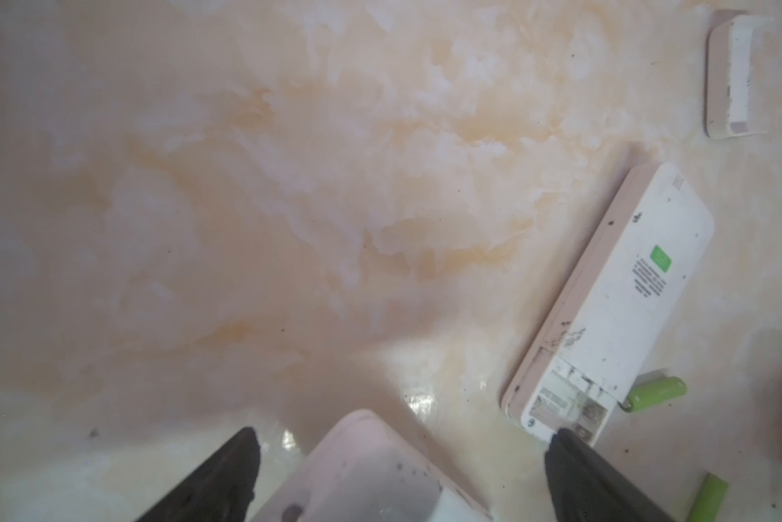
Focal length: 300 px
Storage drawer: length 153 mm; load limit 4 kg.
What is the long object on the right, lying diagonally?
a white remote control, face down
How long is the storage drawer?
153 mm
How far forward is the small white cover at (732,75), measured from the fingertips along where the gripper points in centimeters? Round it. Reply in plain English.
For the fingertips to be even with the small white cover at (732,75), the arm must advance 12 centimetres.
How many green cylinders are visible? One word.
Two
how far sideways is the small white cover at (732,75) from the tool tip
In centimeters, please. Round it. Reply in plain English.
I need to move sideways to line up with the small white cover at (732,75), and the move is 18 centimetres right.
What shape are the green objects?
They are small cylinders.
